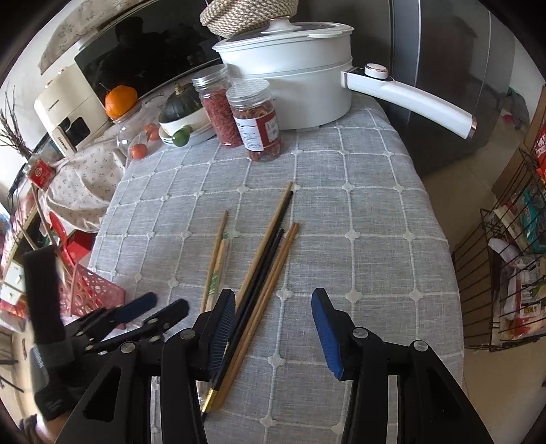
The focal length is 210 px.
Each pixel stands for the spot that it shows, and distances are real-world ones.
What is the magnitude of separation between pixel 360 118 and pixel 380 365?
0.390 meters

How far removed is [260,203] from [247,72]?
0.198m

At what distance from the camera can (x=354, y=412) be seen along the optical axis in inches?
1.69

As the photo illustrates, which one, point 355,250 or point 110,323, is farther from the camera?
point 355,250

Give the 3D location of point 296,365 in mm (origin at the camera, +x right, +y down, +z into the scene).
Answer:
(21, 121, 178)

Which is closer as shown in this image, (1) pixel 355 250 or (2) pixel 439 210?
(1) pixel 355 250

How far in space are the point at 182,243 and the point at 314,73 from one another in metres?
0.302

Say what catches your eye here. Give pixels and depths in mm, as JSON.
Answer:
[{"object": "white electric pot", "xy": [290, 89], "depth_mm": 242}]

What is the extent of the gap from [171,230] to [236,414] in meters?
0.259

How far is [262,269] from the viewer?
0.752ft

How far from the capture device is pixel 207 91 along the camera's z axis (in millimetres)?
242

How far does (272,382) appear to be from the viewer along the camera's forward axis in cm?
17.4

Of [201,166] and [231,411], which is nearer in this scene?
[231,411]

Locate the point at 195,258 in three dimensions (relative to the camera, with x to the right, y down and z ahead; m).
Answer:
(-0.102, 0.023, 0.256)

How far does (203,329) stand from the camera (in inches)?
3.35

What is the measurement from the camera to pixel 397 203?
232mm

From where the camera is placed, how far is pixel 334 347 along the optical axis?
7.5 centimetres

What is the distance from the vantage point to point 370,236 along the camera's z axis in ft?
0.730
